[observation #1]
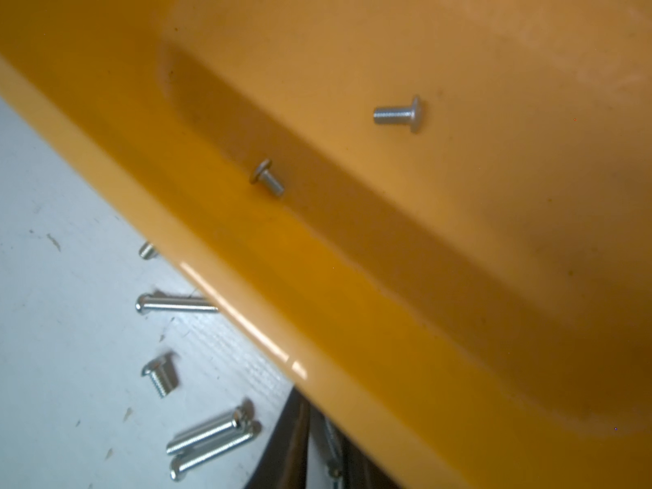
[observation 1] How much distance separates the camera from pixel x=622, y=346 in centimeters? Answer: roughly 8.9 centimetres
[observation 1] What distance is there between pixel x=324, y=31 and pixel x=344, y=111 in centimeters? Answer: roughly 3.3 centimetres
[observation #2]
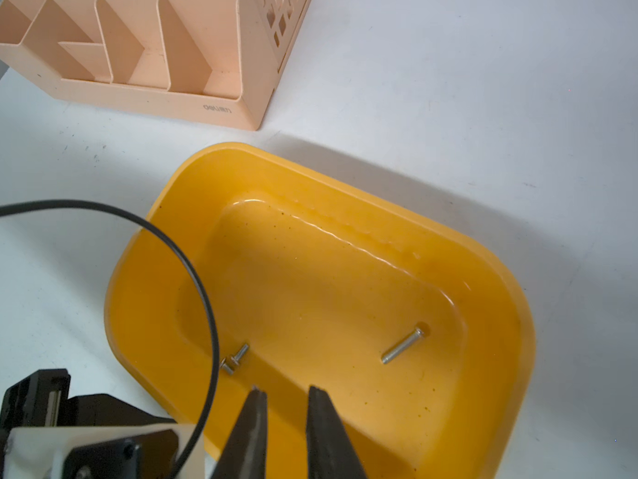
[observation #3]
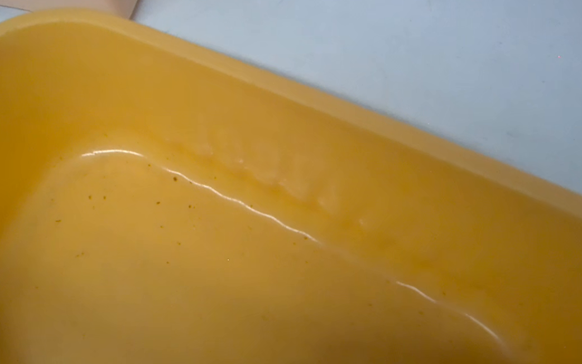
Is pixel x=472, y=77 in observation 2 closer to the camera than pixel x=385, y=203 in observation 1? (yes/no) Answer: no
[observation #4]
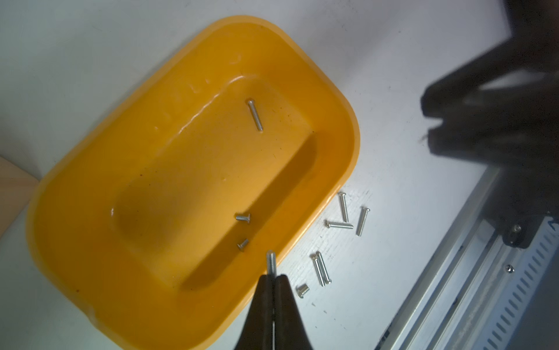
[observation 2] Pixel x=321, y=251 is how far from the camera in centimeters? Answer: roughly 25.5 centimetres
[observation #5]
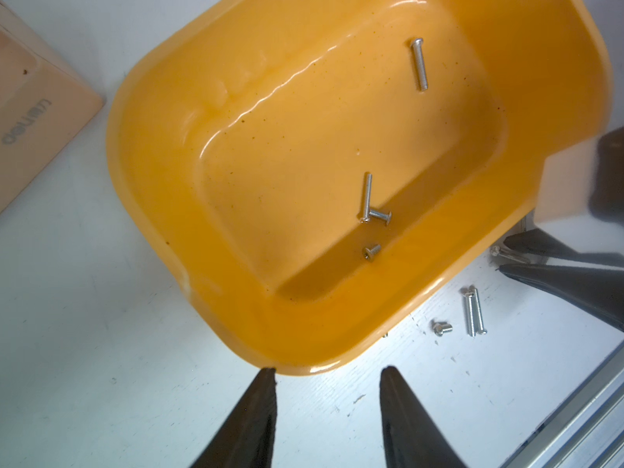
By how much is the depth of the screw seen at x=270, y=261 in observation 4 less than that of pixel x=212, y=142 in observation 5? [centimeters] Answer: 8.9 centimetres
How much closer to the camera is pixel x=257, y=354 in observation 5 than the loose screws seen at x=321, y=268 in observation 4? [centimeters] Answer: 9.6 centimetres
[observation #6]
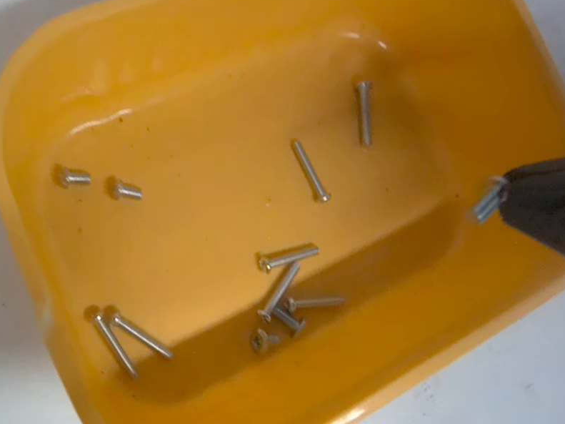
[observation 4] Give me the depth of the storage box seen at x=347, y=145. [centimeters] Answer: roughly 17.8 centimetres
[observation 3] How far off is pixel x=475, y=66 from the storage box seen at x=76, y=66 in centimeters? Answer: roughly 17.9 centimetres
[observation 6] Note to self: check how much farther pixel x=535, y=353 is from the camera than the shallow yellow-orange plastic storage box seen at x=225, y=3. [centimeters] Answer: roughly 10.6 centimetres
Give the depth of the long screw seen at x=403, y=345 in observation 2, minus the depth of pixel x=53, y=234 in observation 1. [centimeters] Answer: 10.7 centimetres
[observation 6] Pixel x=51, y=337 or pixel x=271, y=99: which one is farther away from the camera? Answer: pixel x=271, y=99
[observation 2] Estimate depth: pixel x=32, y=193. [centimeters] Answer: roughly 33.5 centimetres
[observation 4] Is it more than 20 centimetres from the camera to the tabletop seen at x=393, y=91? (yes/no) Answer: yes
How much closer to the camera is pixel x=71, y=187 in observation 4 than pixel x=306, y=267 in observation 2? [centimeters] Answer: 10.2 centimetres
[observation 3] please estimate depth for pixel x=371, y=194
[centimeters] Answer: roughly 13.5 centimetres
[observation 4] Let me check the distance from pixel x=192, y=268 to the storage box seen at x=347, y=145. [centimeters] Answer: roughly 19.3 centimetres
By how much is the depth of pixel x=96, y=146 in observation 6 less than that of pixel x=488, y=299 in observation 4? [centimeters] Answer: 3.3 centimetres
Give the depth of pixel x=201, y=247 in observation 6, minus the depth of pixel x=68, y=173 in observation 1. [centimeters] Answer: 11.1 centimetres
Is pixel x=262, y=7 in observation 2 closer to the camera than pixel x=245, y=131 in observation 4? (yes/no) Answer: no
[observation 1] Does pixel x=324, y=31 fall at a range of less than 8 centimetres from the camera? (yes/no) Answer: no
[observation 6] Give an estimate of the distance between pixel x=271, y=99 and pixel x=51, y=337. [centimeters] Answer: roughly 16.8 centimetres
